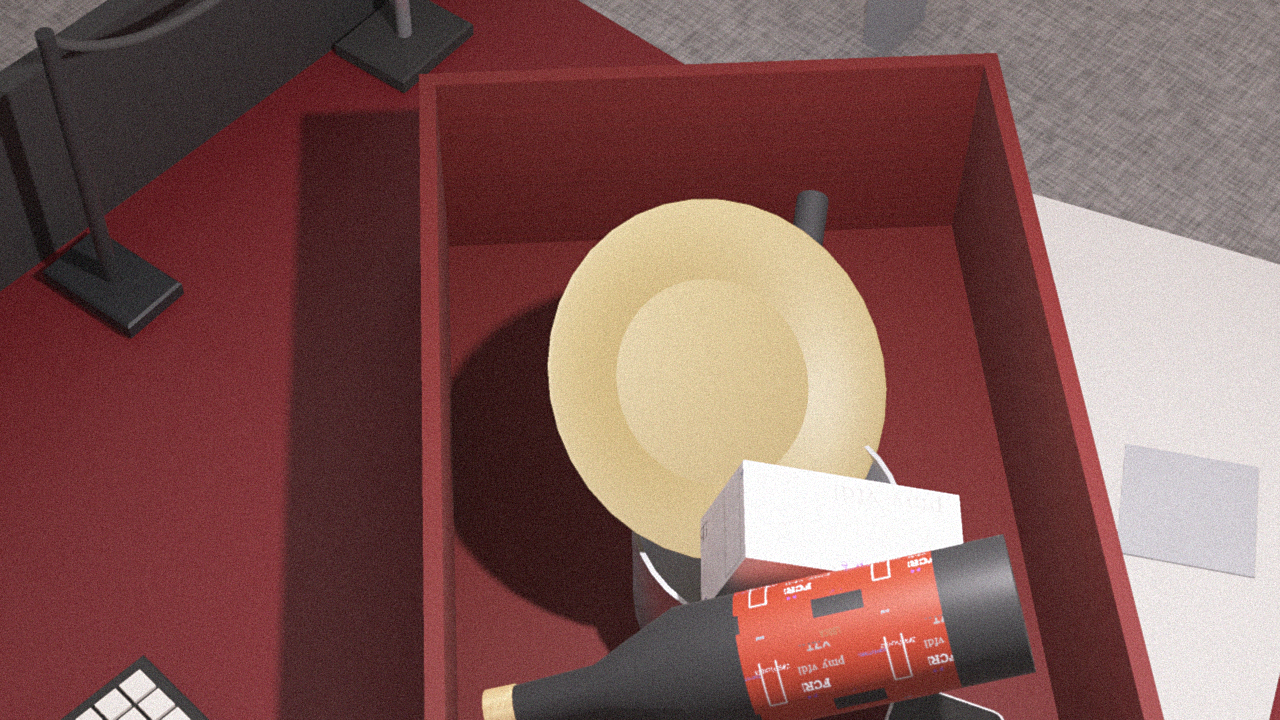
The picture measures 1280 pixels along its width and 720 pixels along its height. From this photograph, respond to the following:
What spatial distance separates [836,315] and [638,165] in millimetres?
230

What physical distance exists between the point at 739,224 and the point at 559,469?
225mm

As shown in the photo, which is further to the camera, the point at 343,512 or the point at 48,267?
the point at 48,267

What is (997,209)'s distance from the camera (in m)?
1.43

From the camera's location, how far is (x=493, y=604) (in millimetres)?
1372

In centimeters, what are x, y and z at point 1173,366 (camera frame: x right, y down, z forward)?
(38.3, 0.5, 150.8)

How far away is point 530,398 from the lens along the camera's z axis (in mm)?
1476

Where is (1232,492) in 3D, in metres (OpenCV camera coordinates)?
(0.405, 0.091, 1.438)

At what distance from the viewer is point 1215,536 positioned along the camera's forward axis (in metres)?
1.42

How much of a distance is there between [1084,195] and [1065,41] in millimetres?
280

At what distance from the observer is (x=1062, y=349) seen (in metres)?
1.30

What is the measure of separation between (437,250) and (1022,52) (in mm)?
1641

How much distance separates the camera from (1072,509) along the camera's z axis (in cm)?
127.0

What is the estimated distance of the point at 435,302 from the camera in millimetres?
1312

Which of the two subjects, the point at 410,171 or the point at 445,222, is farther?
the point at 410,171

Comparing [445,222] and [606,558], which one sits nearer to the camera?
[606,558]

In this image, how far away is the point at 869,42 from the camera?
2803 millimetres
